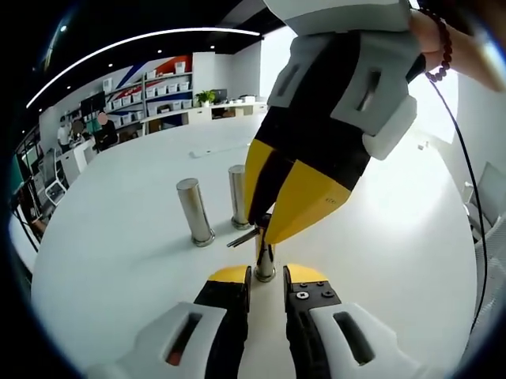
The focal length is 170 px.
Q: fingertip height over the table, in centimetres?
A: 1.7
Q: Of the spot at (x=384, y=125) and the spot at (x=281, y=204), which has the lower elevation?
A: spot at (x=281, y=204)
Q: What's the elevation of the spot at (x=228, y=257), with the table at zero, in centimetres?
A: 0.0
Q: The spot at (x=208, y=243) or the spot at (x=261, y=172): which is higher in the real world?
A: spot at (x=261, y=172)
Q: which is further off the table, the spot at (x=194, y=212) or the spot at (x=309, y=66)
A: spot at (x=309, y=66)
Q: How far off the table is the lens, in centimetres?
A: 12.8
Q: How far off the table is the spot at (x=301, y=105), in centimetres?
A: 12.5
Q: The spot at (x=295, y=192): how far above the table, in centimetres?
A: 8.9
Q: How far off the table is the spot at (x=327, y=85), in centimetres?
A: 13.7
